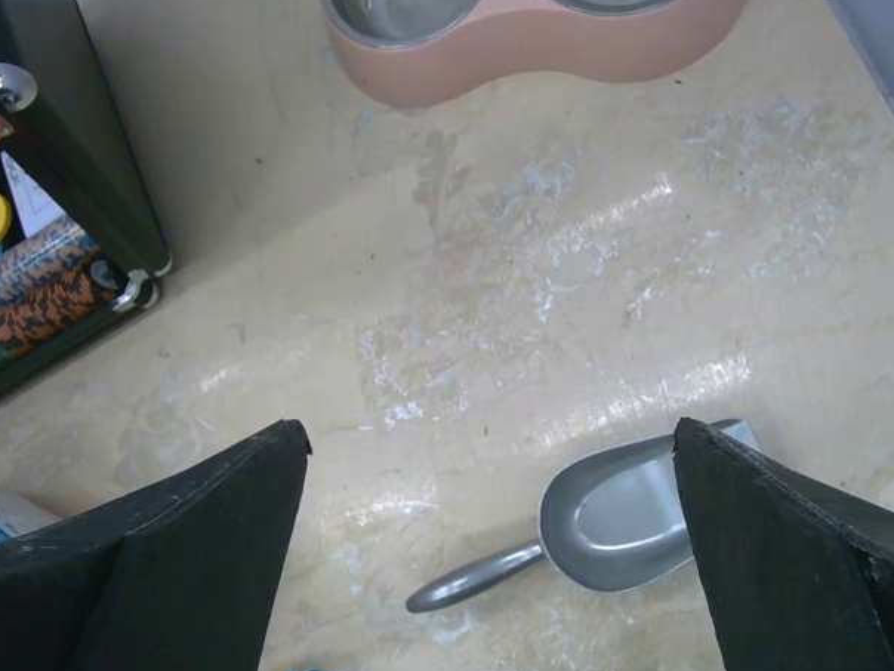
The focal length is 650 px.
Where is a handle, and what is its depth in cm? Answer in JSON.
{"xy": [486, 571], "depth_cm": 38.9}
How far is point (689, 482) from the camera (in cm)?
13.3
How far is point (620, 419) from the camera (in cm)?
41.9
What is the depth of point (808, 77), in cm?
41.8
